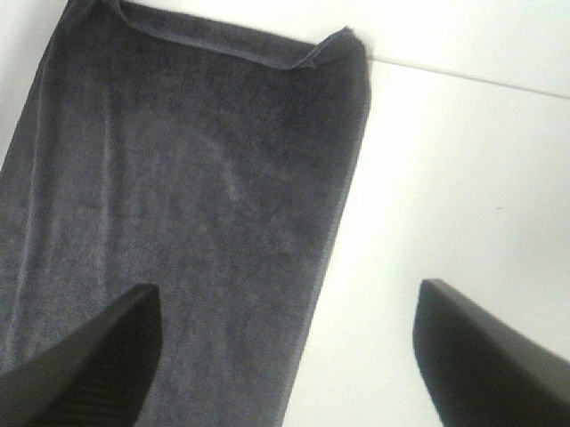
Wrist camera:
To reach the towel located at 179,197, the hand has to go left.
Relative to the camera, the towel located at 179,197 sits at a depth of 37.9 cm.
